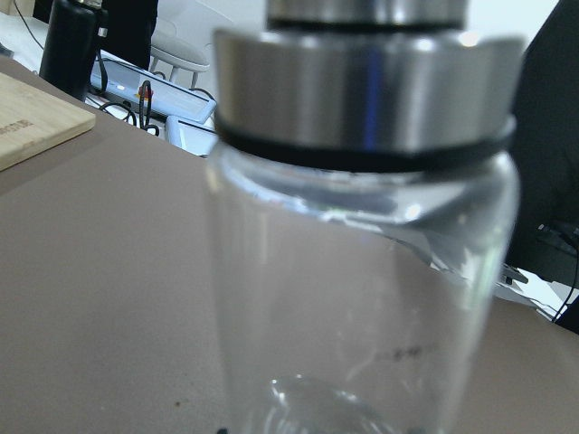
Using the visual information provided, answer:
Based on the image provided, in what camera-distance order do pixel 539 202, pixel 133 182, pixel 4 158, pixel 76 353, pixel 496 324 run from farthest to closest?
pixel 539 202 > pixel 496 324 > pixel 133 182 > pixel 4 158 > pixel 76 353

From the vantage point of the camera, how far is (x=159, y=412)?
215 millimetres

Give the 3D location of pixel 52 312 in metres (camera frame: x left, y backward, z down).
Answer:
(0.136, -0.238, 0.055)

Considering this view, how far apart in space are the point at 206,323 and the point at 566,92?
49.2cm

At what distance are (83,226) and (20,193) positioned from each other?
0.054 m

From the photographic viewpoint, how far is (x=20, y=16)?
3.525ft

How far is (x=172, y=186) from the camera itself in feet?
1.400

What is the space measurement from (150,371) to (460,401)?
0.244 meters

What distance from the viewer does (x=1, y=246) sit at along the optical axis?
0.262 meters

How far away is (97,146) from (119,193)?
88 millimetres

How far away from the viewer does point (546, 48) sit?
47.1 cm

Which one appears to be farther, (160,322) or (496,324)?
(496,324)

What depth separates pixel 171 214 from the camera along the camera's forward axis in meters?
0.381

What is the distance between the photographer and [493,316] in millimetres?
506

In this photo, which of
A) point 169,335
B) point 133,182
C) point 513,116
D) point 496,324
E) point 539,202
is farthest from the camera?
point 539,202

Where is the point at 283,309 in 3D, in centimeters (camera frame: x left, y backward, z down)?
(0.4, -25.7, 5.8)

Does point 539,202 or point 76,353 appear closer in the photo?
point 76,353

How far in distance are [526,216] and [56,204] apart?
0.572 metres

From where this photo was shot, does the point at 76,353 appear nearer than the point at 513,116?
Yes

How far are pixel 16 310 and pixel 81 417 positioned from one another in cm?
7.5

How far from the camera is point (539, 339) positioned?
1.674ft

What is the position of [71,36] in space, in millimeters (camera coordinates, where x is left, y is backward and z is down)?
(318, -606, -260)

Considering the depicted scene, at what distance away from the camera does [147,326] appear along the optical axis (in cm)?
26.0
